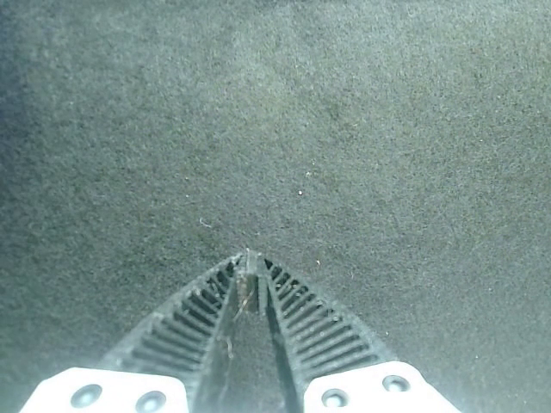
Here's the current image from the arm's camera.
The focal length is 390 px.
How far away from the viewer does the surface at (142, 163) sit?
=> Looks like 13.9cm.
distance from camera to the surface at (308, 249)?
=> 14.0cm or so.
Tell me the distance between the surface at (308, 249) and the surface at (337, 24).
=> Around 9.1cm.
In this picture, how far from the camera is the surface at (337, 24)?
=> 15.7cm, roughly.
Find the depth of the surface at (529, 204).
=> Somewhere near 15.4cm.
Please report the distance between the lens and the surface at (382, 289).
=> Estimated at 14.1cm.
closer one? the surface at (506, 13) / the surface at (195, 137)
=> The surface at (195, 137) is the nearer one.
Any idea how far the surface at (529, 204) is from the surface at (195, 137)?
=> Looks like 13.2cm.
